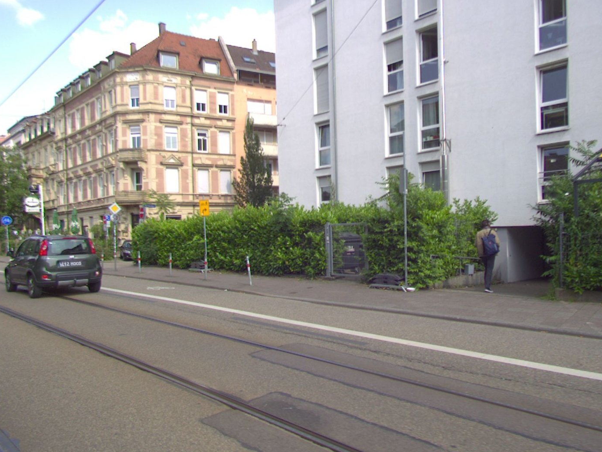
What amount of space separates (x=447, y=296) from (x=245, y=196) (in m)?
28.0

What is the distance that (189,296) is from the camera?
38.3ft

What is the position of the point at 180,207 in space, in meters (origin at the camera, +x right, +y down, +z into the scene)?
(-10.55, -1.55, 38.99)

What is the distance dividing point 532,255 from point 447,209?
753cm

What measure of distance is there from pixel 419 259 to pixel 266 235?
250 inches

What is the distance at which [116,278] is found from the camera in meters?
11.3

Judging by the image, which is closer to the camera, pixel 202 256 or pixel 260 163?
pixel 202 256

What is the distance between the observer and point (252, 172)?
117 feet

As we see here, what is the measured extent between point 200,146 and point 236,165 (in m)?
3.68

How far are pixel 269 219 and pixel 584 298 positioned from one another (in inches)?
411

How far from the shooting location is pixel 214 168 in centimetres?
4034

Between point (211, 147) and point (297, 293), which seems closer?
point (297, 293)

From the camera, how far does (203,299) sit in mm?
10908

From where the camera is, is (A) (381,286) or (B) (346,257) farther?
(B) (346,257)

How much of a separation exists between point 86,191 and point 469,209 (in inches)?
1589

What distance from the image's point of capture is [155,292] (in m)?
12.8

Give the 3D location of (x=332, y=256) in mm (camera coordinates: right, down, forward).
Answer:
(1014, 950, 13681)

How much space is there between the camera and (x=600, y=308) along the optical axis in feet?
25.7

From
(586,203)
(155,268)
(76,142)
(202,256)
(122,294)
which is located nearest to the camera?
(586,203)

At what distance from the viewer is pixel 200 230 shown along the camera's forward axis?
18.5 meters

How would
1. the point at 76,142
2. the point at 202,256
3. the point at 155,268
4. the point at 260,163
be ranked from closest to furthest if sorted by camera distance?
1. the point at 202,256
2. the point at 155,268
3. the point at 260,163
4. the point at 76,142

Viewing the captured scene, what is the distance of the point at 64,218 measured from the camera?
48723 millimetres

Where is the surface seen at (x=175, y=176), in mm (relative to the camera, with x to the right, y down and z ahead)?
(-11049, -4285, 39075)
